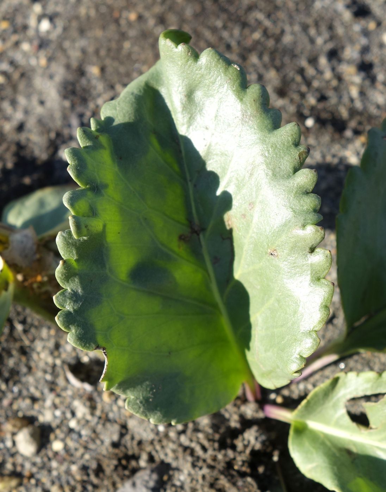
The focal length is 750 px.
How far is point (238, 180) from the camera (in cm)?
16.4
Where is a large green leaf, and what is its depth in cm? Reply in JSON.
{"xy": [188, 240], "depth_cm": 17.3}
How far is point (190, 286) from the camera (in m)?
0.176
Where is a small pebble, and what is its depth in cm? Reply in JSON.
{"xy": [28, 441], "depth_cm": 20.7}
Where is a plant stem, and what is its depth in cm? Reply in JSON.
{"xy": [317, 366], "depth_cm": 19.9}
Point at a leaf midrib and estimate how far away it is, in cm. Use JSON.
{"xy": [208, 263], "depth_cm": 17.4}
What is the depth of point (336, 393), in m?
0.175
